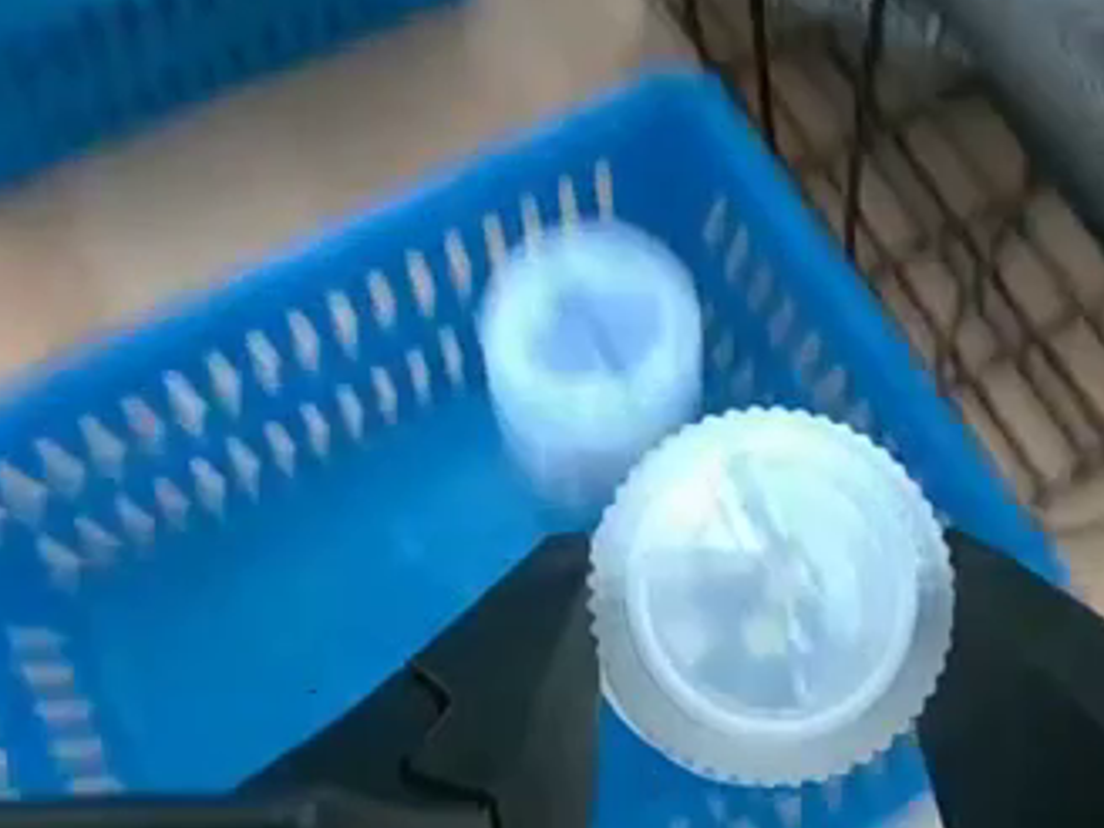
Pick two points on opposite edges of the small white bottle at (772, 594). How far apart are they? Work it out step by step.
True span: about 3.2 cm
Edge pixels: (772, 408), (772, 785)
Span in the image = 785 - 408 = 377 px
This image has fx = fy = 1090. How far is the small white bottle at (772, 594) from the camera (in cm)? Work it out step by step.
Distance = focal length * true span / span in the image = 1090 * 3.2 / 377 = 9.3 cm
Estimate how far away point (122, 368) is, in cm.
16.2
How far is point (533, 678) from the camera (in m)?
0.07
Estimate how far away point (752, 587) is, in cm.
9.2
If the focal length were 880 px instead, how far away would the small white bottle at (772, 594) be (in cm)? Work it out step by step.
Distance = focal length * true span / span in the image = 880 * 3.2 / 377 = 7.5 cm
